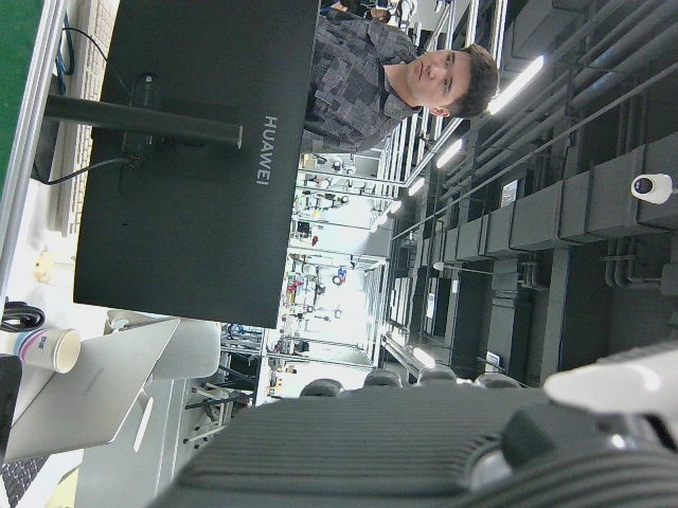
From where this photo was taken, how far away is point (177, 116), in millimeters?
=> 690 millimeters
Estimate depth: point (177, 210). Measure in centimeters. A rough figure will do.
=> 76 centimeters
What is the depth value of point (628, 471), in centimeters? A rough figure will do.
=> 7 centimeters
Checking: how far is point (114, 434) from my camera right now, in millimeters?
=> 753 millimeters
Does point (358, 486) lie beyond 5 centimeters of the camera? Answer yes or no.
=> yes
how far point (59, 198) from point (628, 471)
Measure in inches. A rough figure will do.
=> 36 inches
